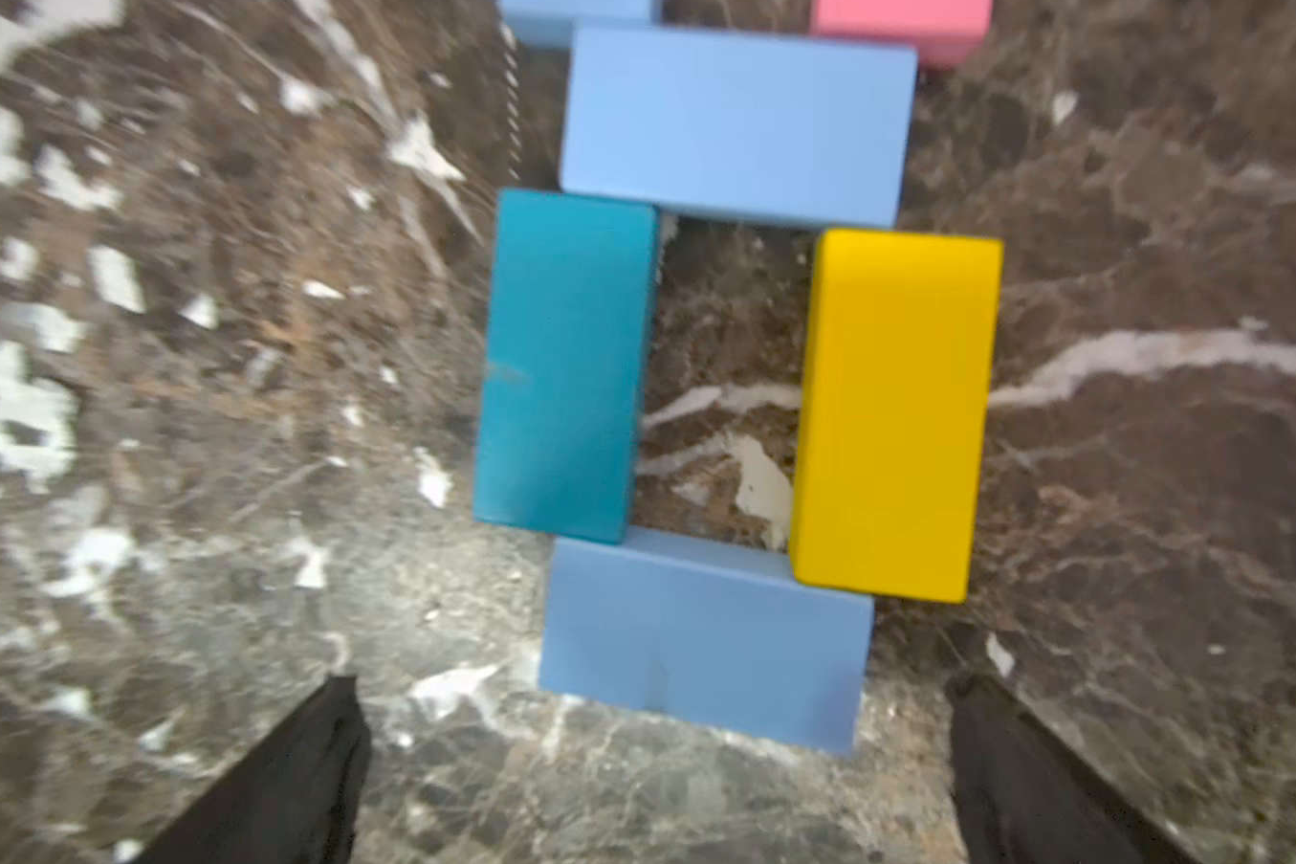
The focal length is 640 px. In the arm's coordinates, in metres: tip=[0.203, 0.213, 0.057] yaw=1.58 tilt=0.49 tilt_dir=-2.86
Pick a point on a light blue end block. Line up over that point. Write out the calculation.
Light blue end block: at (702, 647)
Where the gripper would land: (677, 633)
Error right in the image ≈ 0.005 m
Error up in the image ≈ -0.002 m
Image right, in the arm's axes = (cos(yaw), sin(yaw)) = (cos(1.58), sin(1.58)) = (-0.009, 1.000)
Image up, in the arm's axes = (-sin(yaw), cos(yaw)) = (-1.000, -0.009)
Move = error right × image right + error up × image up = 0.005 × (-0.009, 1.000) + (-0.002) × (-1.000, -0.009) = (0.002, 0.005) m
Target = tip + move = (0.203, 0.213) + (0.002, 0.005) = (0.205, 0.218) m
Distance to move = √(0.002² + 0.005²) = 0.005 m
Lined up already (within 0.02 m)? 0.005 < 0.02, so yes
